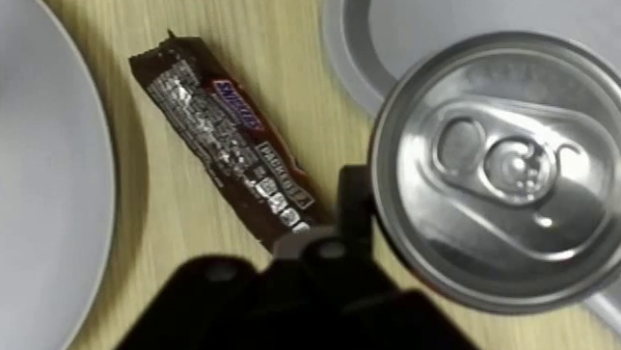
nearer the camera, the surface at (x=330, y=94) or the surface at (x=531, y=126): The surface at (x=531, y=126).
depth to the surface at (x=94, y=282): 36.3 cm.
the surface at (x=66, y=85) observed depth: 35.8 cm.
